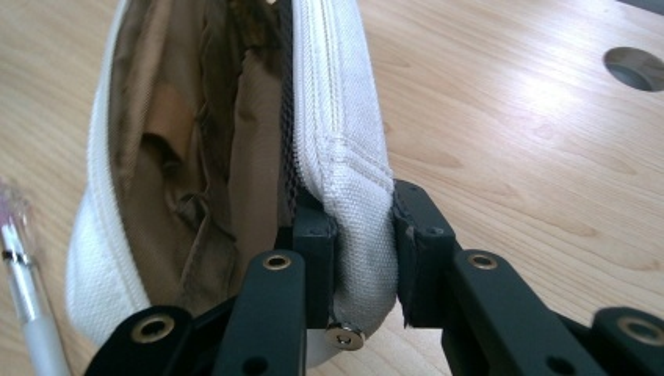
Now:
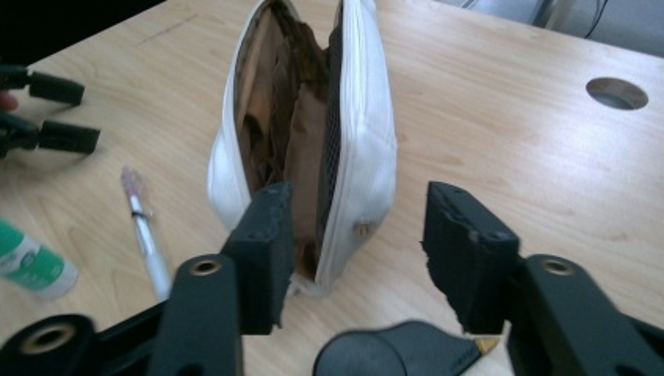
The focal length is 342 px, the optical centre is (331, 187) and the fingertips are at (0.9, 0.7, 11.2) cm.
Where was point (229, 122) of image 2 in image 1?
[101, 174]
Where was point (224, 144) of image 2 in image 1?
[93, 216]
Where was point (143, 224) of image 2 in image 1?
[21, 271]
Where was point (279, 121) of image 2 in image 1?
[216, 114]
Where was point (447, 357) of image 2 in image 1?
out of view
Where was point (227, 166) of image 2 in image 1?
[101, 258]
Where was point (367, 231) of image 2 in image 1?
[349, 339]
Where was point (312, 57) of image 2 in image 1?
[258, 14]
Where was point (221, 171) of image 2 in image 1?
[90, 270]
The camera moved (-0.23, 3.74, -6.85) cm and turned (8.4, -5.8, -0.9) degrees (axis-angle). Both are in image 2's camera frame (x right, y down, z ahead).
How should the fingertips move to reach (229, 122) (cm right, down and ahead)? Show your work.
In image 1: (101, 174)
Lens distortion: small
Without the rotation = (101, 174) rotated by (-8.4, 5.8, 0.9) degrees = (147, 220)
Parallax in y = 220 - 122 = 98 px
Pixels from centre = 220 - 187 = 33 px
Depth = (focal length * move down - pixels from centre * move ahead) / parallax = (342 * 3.74 - 33 * (-6.85)) / 98 = (1279.08 - (-226.05)) / 98 = 1505.13 / 98 = 15.4 cm
Right of the camera = (x - centre x) * depth / focal length = (229 - 331) * 15.4 / 342 = -4.6 cm
Down from the camera = (y - centre y) * depth / focal length = (122 - 187) * 15.4 / 342 = -2.9 cm
From the fingertips = (right, down, depth) - fingertips = (-4.6, -2.9, 15.4) - (0.9, 0.7, 11.2) = (-5.5, -3.6, 4.2) cm
Is that point where the fingertips would close? no
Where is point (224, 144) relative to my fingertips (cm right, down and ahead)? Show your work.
In image 1: (93, 216)
Lens distortion: small
Without the rotation = (93, 216) rotated by (-8.4, 5.8, 0.9) degrees = (136, 261)
Parallax in y = 261 - 144 = 117 px
Pixels from centre = 261 - 187 = 74 px
Depth = (focal length * move down - pixels from centre * move ahead) / parallax = (342 * 3.74 - 74 * (-6.85)) / 117 = (1279.08 - (-506.9)) / 117 = 1785.98 / 117 = 15.3 cm
Right of the camera = (x - centre x) * depth / focal length = (224 - 331) * 15.3 / 342 = -4.8 cm
Down from the camera = (y - centre y) * depth / focal length = (144 - 187) * 15.3 / 342 = -1.9 cm
From the fingertips = (right, down, depth) - fingertips = (-4.8, -1.9, 15.3) - (0.9, 0.7, 11.2) = (-5.7, -2.6, 4.1) cm
Is that point where the fingertips would close? no
